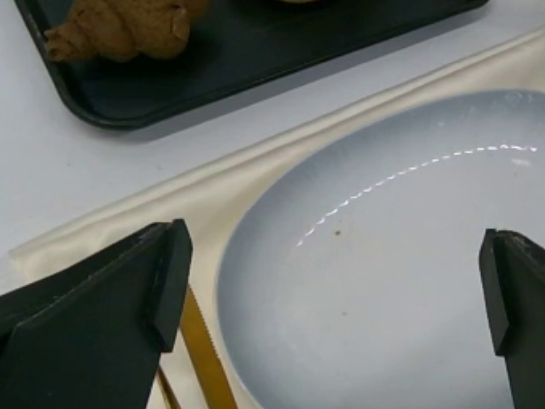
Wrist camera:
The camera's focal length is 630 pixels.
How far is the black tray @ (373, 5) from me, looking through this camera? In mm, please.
473 mm

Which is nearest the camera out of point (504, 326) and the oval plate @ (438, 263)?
point (504, 326)

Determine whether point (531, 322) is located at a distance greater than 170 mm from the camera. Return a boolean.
false

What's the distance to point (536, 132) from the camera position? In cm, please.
43.0 cm

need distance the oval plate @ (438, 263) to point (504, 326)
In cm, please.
26.7 cm

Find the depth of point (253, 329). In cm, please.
35.8 cm

